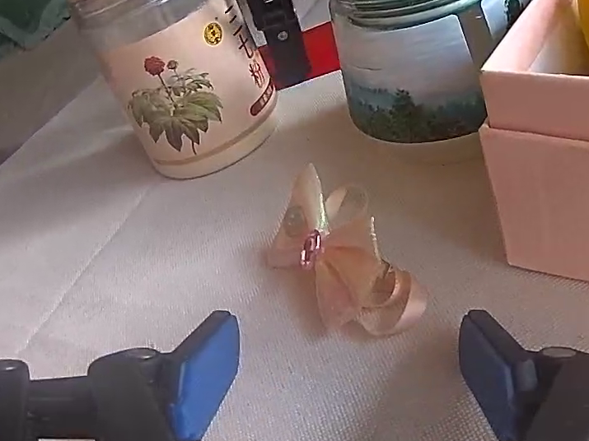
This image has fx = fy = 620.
After a horizontal flip (left swapped with right), which half of the image would the green-lidded jar be in, left or right?
A: right
B: left
B: left
Which way should the camera pan to bring the green-lidded jar to the centre of the view, right or left?
A: right
B: left
A: right
